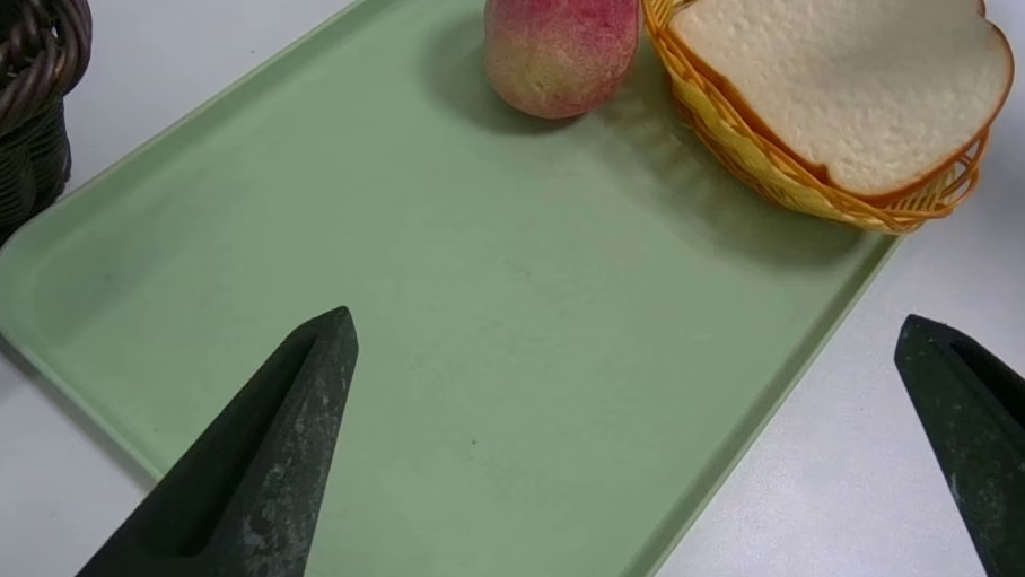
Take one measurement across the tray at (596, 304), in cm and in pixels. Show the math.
Real size ≈ 27.2 cm
Edge pixels: (192, 114), (695, 515)
Size in pixels = √((695 - 192)² + (515 - 114)²) = 643 px
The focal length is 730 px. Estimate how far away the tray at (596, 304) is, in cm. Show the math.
Distance = focal length × real size / size in pixels = 730 × 27.2 / 643 = 30.9 cm
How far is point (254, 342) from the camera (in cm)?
28.9
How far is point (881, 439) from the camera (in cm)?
33.0
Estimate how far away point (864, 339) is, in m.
0.346
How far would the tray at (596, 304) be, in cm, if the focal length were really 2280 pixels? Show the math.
Distance = focal length × real size / size in pixels = 2280 × 27.2 / 643 = 96.4 cm
